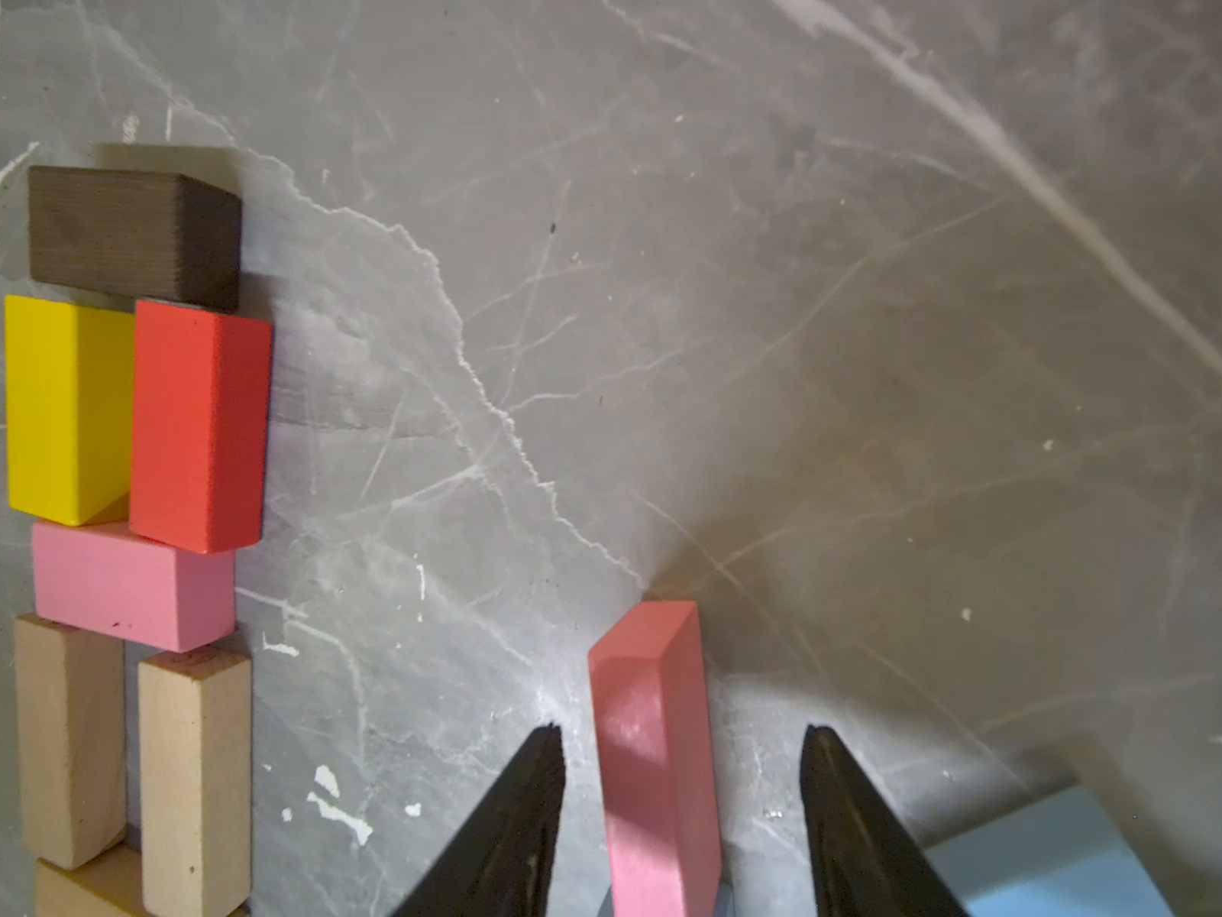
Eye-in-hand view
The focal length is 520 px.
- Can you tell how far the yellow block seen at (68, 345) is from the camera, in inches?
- The camera is 5.6 in from the yellow block seen at (68, 345).
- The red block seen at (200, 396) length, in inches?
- Roughly 2.3 in.
